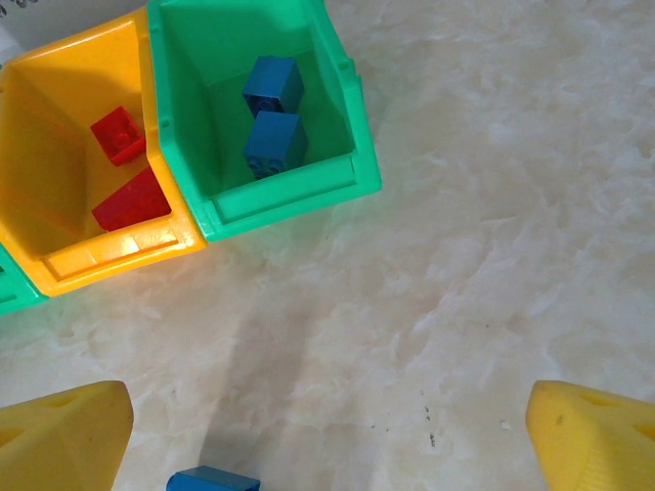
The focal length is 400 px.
Give your best guess for how wide the red lego at pixel (x=119, y=137) is.
It's about 3.2 centimetres across.
Which of the blue brick at pixel (x=276, y=147) or the orange-yellow plastic bin at pixel (x=62, y=86) is the shorter distance from the camera?
Pretty sure it's the blue brick.
Find the depth of the blue lego at pixel (x=273, y=89).
29.7 centimetres from the camera.
Tell me the distance from the camera to the red lego at pixel (x=119, y=137).
It's 32.3 centimetres away.
